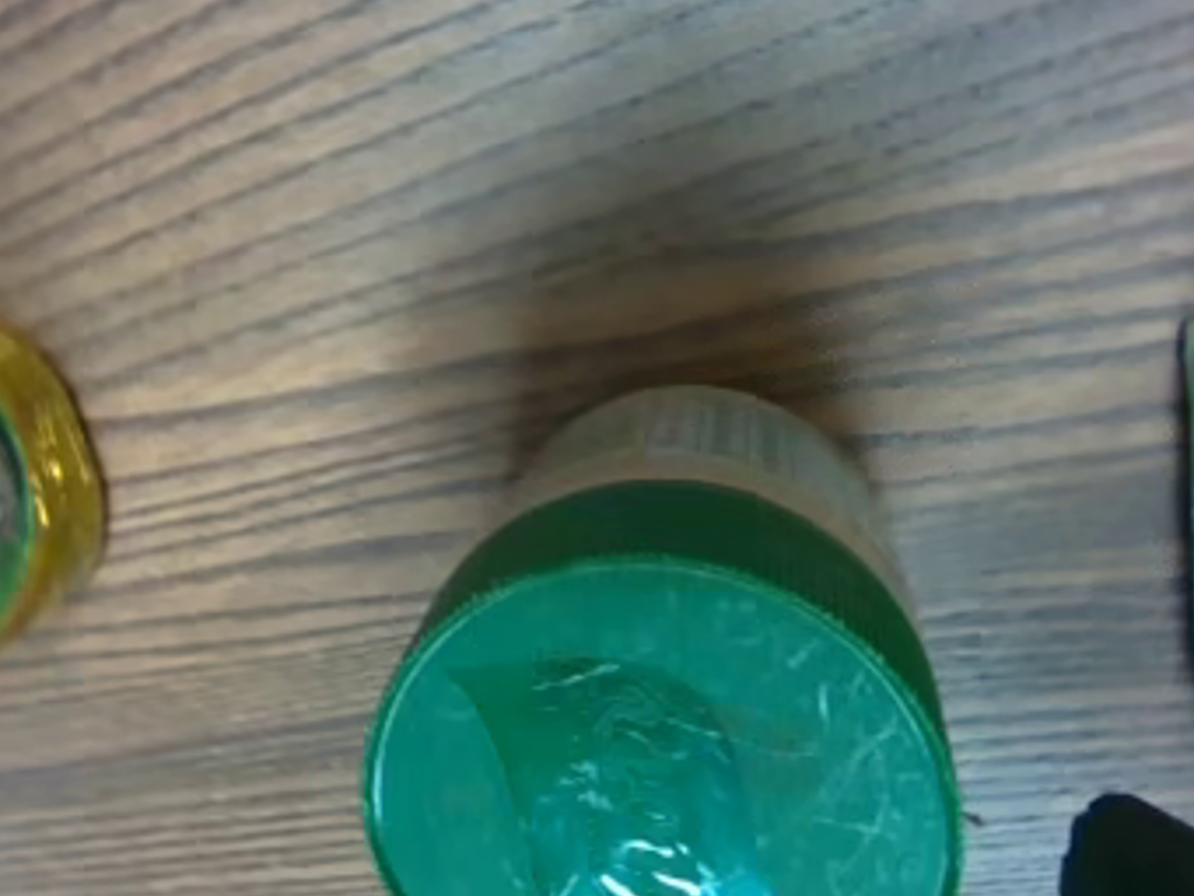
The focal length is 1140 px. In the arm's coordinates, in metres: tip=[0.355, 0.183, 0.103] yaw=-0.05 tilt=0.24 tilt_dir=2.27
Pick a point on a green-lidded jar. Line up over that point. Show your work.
Green-lidded jar: pixel (660, 789)
Going straight down, the gripper lands at: (565, 694)
Offset right in the picture ≈ 0.010 m
Offset up in the picture ≈ -0.011 m
Picture right, in the arm's axes = (cos(yaw), sin(yaw)) = (cos(-0.05), sin(-0.05)) = (0.999, -0.050)
Picture up, in the arm's axes = (-sin(yaw), cos(yaw)) = (0.050, 0.999)
Move = offset right * picture right + offset up * picture up = 0.010 * (0.999, -0.050) + (-0.011) * (0.050, 0.999) = (0.009, -0.011) m
New position = tip + move = (0.355, 0.183) + (0.009, -0.011) = (0.364, 0.172) m
Distance to move = sqrt(0.009^2 + (-0.011)^2) = 0.014 m
Lined up before the move (within 0.02 m)? 0.014 < 0.02, so yes
